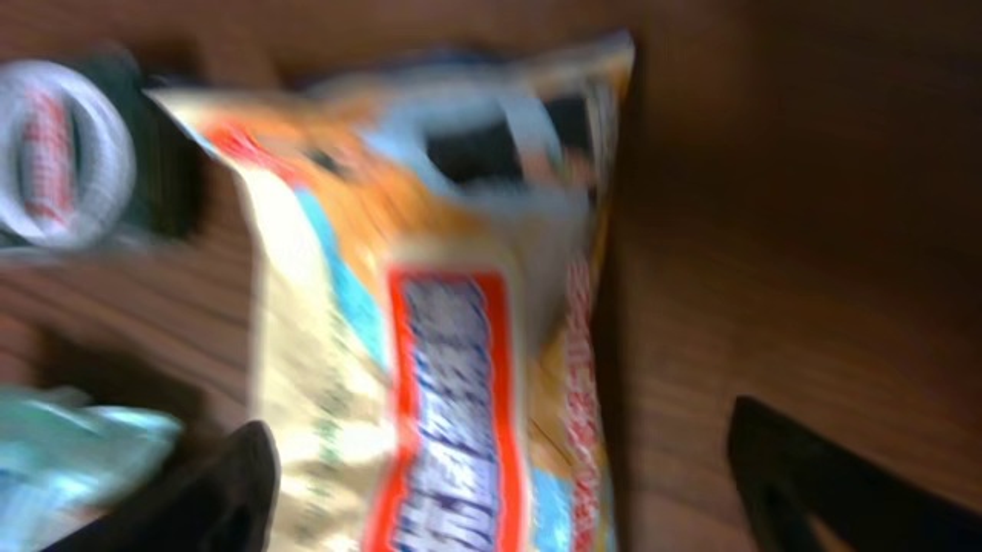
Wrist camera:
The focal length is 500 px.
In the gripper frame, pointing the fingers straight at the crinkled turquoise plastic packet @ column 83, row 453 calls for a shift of 0.131 metres to the left and 0.048 metres down.
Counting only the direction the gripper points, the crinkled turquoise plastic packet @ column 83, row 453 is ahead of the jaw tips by 0.048 metres.
